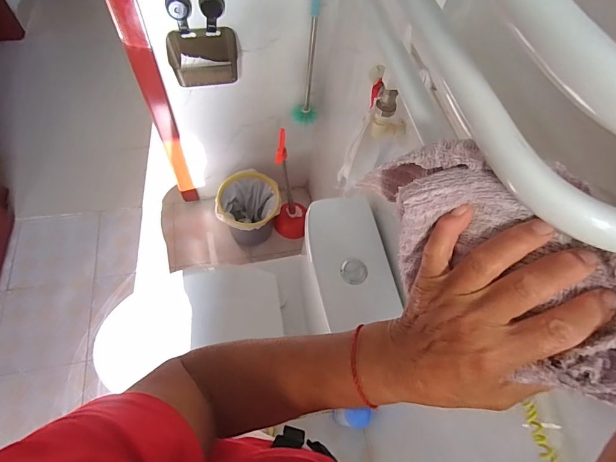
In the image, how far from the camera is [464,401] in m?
0.242

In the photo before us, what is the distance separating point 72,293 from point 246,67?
1.111 meters

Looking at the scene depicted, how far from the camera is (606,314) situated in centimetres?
20.8

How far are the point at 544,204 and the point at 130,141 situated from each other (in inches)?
73.85

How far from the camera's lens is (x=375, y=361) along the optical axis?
0.889 feet

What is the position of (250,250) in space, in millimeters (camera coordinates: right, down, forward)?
(-246, 79, 1571)

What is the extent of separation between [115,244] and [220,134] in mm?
662

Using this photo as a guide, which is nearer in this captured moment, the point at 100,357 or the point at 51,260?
the point at 100,357

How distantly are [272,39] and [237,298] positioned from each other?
2.388 feet

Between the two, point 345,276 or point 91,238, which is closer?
point 345,276

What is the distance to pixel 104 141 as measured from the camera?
176.1cm

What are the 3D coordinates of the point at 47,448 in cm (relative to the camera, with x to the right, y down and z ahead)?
(-12.9, 10.7, 18.8)

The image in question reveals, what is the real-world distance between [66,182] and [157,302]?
103.2 centimetres

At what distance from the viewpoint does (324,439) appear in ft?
4.249

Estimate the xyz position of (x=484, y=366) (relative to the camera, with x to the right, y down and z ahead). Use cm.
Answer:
(10.2, 7.7, 22.2)

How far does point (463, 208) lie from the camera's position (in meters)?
0.237

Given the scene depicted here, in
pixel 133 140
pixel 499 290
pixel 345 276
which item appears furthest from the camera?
pixel 133 140

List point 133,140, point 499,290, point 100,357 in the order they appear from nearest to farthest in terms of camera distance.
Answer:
point 499,290 → point 100,357 → point 133,140

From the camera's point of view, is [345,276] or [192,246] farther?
[192,246]

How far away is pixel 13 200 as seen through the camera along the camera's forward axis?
1.597 metres

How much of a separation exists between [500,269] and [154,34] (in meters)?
1.018

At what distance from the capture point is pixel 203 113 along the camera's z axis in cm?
120.9

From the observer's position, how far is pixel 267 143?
54.76 inches
